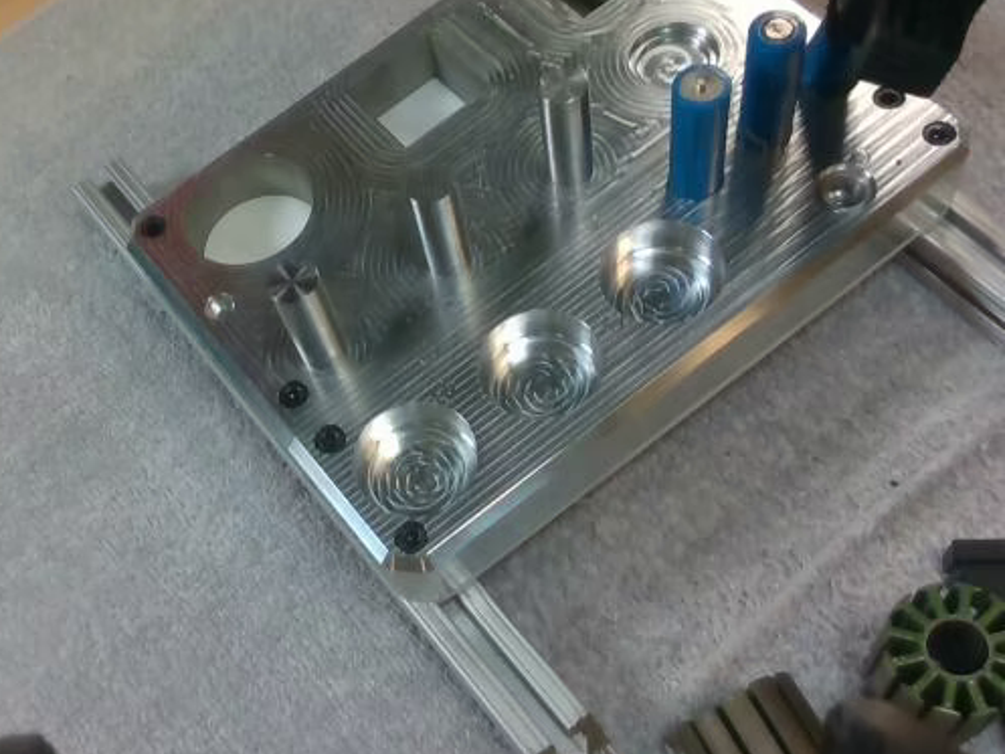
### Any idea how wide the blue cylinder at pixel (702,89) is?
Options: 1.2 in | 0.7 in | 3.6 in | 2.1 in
0.7 in

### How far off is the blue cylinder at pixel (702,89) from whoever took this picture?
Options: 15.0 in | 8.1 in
15.0 in

